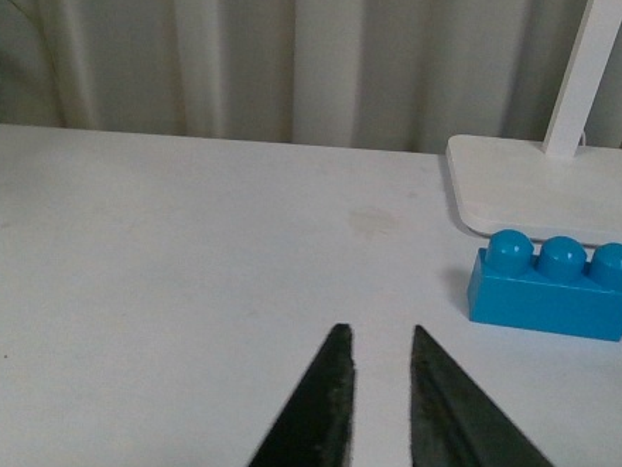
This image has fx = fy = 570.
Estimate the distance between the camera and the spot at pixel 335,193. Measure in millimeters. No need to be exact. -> 509 mm.
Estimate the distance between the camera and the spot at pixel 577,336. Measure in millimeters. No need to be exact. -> 361 mm.
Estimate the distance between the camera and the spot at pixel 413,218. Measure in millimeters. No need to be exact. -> 479 mm.
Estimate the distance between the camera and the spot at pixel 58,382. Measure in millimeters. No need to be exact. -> 317 mm.
